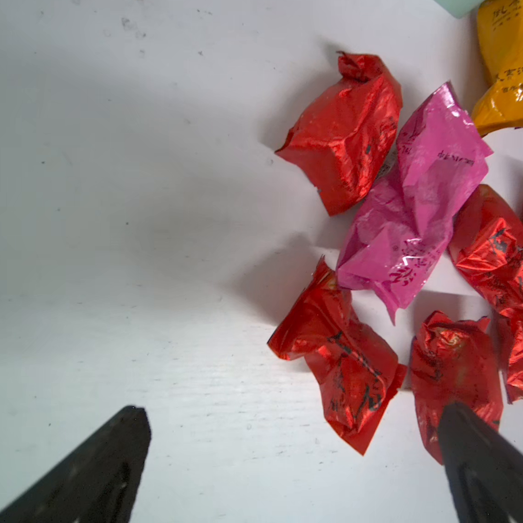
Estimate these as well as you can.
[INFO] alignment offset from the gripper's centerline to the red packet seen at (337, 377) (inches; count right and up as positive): 0.8, -1.7
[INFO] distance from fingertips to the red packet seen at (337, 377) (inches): 2.8
